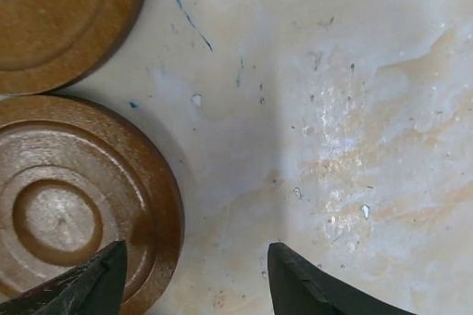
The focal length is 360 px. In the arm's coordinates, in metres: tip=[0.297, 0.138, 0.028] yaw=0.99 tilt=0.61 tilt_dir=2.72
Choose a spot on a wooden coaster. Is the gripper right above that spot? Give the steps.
Wooden coaster: pixel (46, 178)
Where the gripper would land: (201, 234)
Offset right in the picture ≈ -0.065 m
Offset up in the picture ≈ 0.026 m
Picture right, in the arm's axes = (cos(yaw), sin(yaw)) = (cos(0.99), sin(0.99)) = (0.549, 0.836)
Picture up, in the arm's axes = (-sin(yaw), cos(yaw)) = (-0.836, 0.549)
Move = offset right × picture right + offset up × picture up = -0.065 × (0.549, 0.836) + 0.026 × (-0.836, 0.549) = (-0.057, -0.040) m
New position = tip + move = (0.297, 0.138) + (-0.057, -0.040) = (0.240, 0.098) m
Length of the move = √((-0.057)² + (-0.040)²) = 0.070 m
Lined up (within 0.02 m)? 0.070 ≥ 0.02, so no
